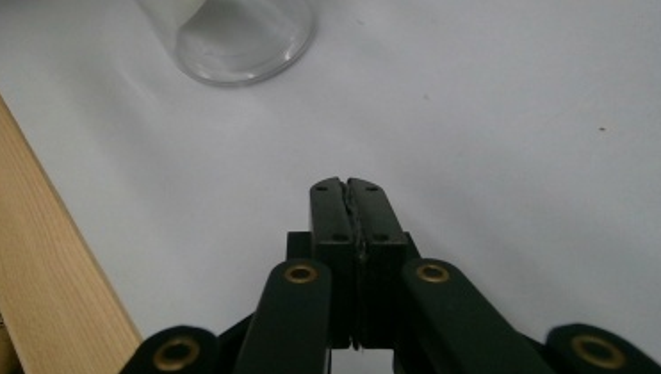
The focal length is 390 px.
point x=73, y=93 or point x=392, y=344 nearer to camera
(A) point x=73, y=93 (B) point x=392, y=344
(B) point x=392, y=344
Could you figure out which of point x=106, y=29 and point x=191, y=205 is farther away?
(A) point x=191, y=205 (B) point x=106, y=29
(B) point x=106, y=29
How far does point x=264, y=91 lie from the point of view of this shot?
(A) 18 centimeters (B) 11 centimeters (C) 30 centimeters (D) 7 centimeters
(A) 18 centimeters
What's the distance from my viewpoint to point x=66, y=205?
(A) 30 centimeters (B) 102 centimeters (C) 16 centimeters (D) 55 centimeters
(C) 16 centimeters
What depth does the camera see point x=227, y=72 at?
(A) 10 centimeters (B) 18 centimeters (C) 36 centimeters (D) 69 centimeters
(B) 18 centimeters
